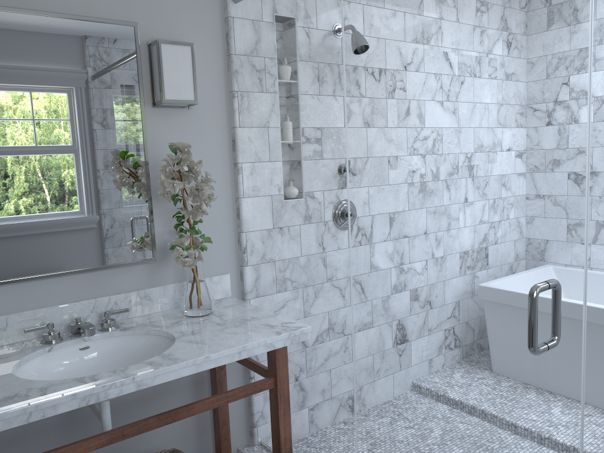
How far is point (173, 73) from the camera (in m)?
2.143
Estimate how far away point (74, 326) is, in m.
1.956
